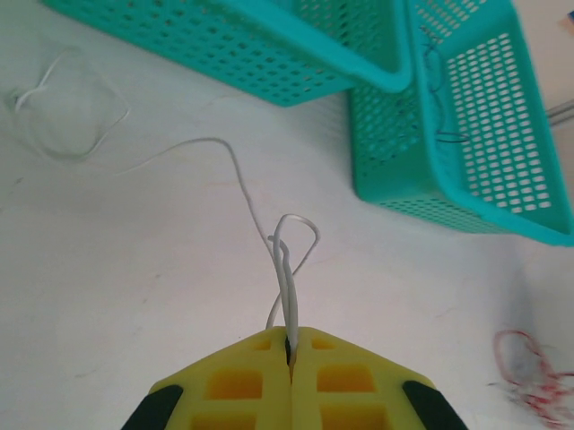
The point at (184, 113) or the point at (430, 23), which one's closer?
the point at (184, 113)
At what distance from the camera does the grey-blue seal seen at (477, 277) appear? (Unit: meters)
grey-blue seal not visible
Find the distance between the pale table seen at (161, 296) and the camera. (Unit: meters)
0.212 m
